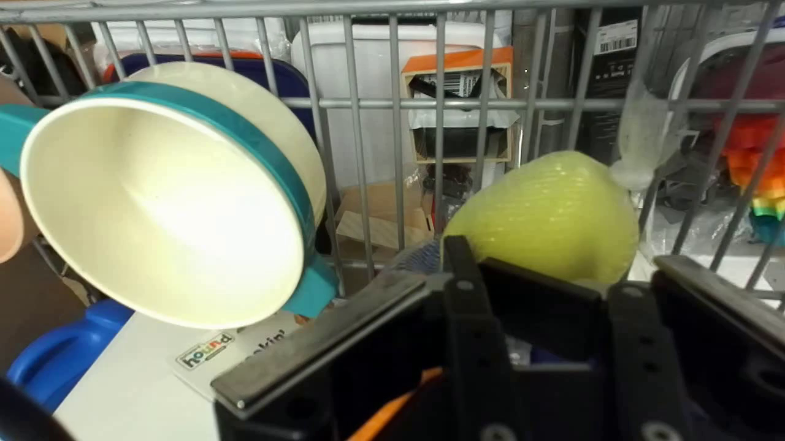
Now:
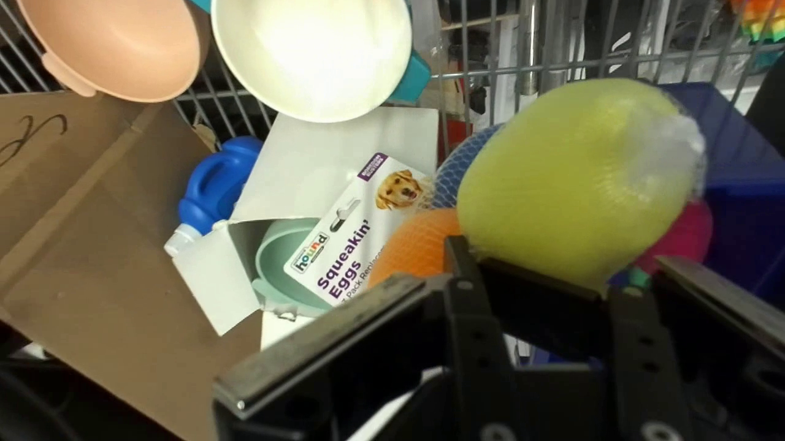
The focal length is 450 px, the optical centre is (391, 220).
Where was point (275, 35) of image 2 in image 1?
[135, 207]
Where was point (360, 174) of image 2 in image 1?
hidden
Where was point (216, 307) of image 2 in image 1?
out of view
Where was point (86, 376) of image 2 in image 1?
out of view
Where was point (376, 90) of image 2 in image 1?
[259, 299]
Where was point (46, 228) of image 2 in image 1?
out of view
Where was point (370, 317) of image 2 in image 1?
on the gripper
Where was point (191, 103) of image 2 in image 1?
hidden
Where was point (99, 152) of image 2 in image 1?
out of view
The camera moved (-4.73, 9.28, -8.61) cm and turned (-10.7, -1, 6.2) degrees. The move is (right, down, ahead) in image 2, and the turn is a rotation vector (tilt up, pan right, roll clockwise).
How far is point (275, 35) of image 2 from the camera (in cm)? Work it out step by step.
In image 1: (135, 207)
Lens distortion: small
With the camera's turn undone = (135, 207) rotated by (10.7, 1, -6.2) degrees = (137, 150)
Disparity in x = 137 - 275 = -138 px
Pixels from centre = 137 - 391 = -254 px
Depth = (focal length * move right - pixels from centre * move ahead) / disparity = (450 * (-4.73) - (-254) * (-8.61)) / (-138) = (-2128.5 - 2186.94) / (-138) = -4315.44 / (-138) = 31.3 cm
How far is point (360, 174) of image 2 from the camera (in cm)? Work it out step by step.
In image 1: hidden, so can't triangulate
Estimated depth: about 32.7 cm
